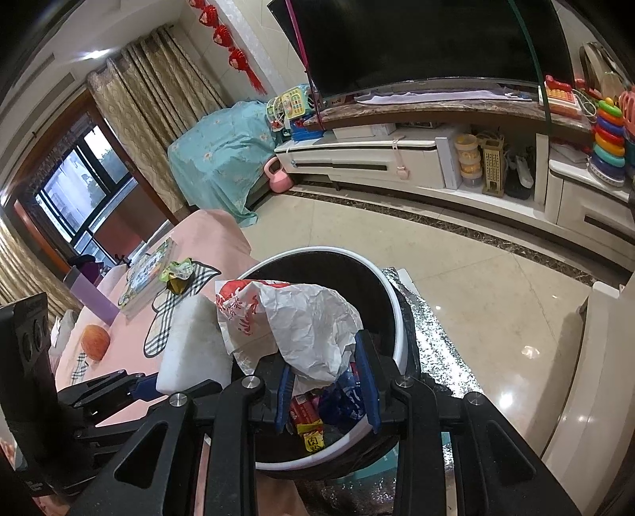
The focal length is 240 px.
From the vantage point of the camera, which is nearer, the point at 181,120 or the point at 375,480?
the point at 375,480

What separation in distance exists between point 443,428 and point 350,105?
1.246 m

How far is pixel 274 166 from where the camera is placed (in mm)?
1589

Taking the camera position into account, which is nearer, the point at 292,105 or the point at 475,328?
the point at 475,328

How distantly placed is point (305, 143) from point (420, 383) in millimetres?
1425

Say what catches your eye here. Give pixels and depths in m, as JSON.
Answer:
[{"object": "crumpled white bag", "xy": [302, 322], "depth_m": 0.092}]

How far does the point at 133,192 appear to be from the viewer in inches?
104.75

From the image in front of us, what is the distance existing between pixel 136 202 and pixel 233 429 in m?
3.998

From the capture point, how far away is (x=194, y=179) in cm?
161.7

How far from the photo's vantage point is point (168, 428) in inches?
1.98

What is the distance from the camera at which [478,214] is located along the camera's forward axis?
789 millimetres

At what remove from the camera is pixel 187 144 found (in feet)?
5.296

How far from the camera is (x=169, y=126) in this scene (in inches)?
66.38

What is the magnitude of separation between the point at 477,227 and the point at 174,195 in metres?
2.452

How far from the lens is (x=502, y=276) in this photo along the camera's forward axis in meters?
0.622

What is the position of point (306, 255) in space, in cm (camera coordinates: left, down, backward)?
(1.6, -1.7, -24.3)

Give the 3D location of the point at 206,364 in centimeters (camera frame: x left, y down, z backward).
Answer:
(7.8, 6.2, -14.3)

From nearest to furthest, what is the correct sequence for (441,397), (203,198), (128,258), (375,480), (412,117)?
(441,397)
(375,480)
(412,117)
(203,198)
(128,258)
